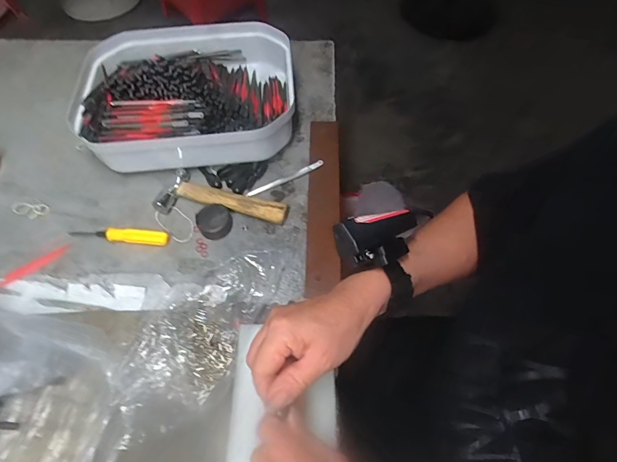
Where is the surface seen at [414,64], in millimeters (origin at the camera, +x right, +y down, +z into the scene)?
(429, -675, 1567)

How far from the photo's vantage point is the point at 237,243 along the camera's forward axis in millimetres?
446

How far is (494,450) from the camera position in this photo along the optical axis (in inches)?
9.91

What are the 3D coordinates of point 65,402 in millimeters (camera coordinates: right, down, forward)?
(-226, 160, 359)

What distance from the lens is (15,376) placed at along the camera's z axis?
35.2 cm

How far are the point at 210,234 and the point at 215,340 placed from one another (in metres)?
0.125

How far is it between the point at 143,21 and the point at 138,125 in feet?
6.596

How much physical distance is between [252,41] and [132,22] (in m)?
1.899

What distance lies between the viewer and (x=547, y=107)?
1610 millimetres

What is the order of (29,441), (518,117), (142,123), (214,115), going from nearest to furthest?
1. (29,441)
2. (142,123)
3. (214,115)
4. (518,117)

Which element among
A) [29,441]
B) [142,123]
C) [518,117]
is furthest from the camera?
[518,117]

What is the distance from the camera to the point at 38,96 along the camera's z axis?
0.593 metres

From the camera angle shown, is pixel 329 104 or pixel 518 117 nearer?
pixel 329 104

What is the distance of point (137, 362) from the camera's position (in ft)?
1.133

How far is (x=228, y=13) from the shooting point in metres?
1.719

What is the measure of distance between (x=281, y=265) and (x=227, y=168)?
155mm

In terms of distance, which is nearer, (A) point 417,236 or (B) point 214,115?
(A) point 417,236

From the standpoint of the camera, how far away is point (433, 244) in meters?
0.361

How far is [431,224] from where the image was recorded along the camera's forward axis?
37.2cm

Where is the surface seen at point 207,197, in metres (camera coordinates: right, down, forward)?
(-0.122, -0.040, 0.467)

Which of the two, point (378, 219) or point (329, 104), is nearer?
point (378, 219)

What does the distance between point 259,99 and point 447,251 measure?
0.361 m

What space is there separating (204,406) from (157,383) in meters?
0.046
